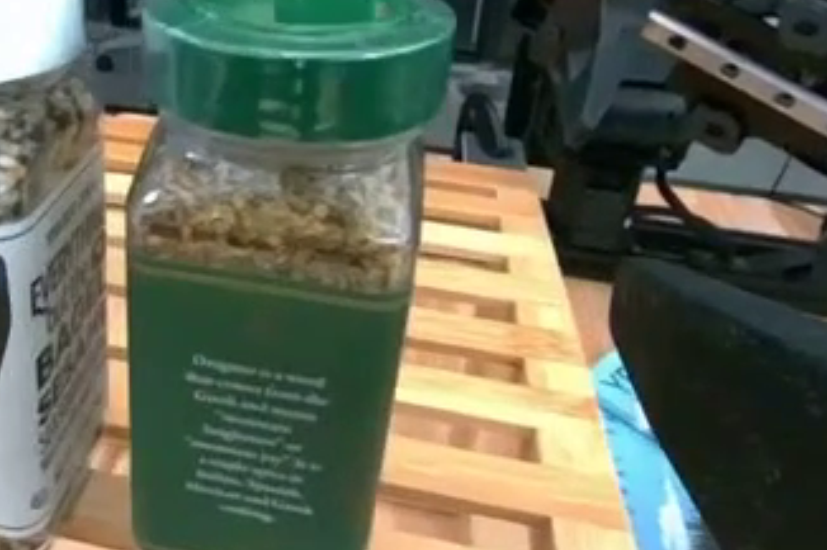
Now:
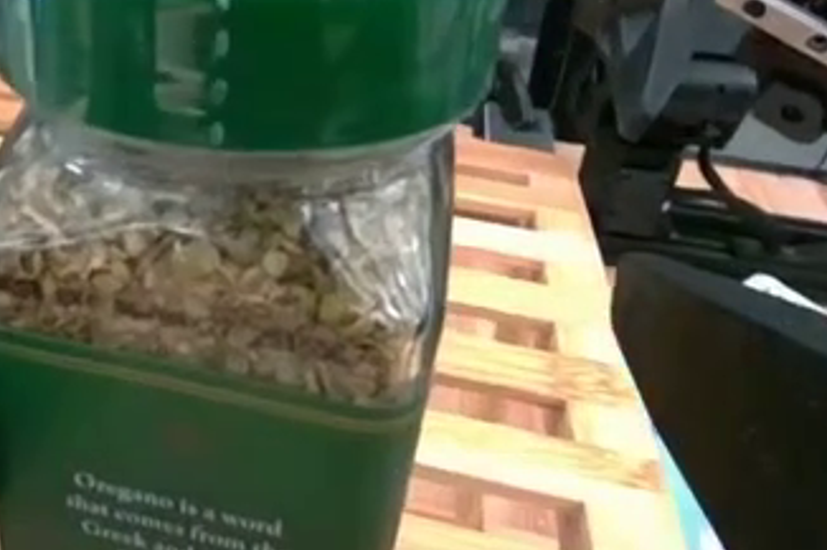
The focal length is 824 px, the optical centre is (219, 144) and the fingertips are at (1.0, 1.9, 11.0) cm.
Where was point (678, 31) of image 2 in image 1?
[610, 62]
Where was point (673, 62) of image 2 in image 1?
[605, 87]
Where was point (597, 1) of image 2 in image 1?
[548, 38]
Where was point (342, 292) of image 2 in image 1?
[360, 227]
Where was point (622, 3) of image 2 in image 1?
[568, 40]
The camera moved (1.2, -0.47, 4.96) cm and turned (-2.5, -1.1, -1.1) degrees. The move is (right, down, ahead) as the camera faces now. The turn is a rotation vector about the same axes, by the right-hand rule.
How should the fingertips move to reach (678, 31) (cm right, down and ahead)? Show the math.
In image 1: (610, 62)
Lens distortion: small
With the camera's turn undone = (610, 62) rotated by (2.5, 1.1, 1.1) degrees = (634, 32)
Shift in x = 634 - 678 = -44 px
Pixels from centre = 634 - 219 = 415 px
Depth = (focal length * move right - pixels from centre * move ahead) / shift = (824 * 1.2 - 415 * 4.96) / (-44) = (988.8 - 2058.4) / (-44) = -1069.6 / (-44) = 24.3 cm
Right of the camera ≈ 13.7 cm
Down from the camera ≈ -3.4 cm
Offset = (right, down, depth) - fingertips = (13.7, -3.4, 24.3) - (1.0, 1.9, 11.0) = (12.7, -5.3, 13.3) cm
Between the fingers? no
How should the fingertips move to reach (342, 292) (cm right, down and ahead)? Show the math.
In image 1: (360, 227)
Lens distortion: small
With the camera's turn undone = (360, 227) rotated by (2.5, 1.1, 1.1) degrees = (375, 194)
Shift in y = 194 - 292 = -98 px
Pixels from centre = 194 - 144 = 50 px
Depth = (focal length * move down - pixels from centre * move ahead) / shift = (824 * (-0.47) - 50 * 4.96) / (-98) = (-387.28 - 248) / (-98) = -635.28 / (-98) = 6.5 cm
Right of the camera = (x - centre x) * depth / focal length = (342 - 219) * 6.5 / 824 = 1.0 cm
Down from the camera = (y - centre y) * depth / focal length = (292 - 144) * 6.5 / 824 = 1.2 cm
Offset = (right, down, depth) - fingertips = (1.0, 1.2, 6.5) - (1.0, 1.9, 11.0) = (0.0, -0.7, -4.5) cm
Between the fingers? no
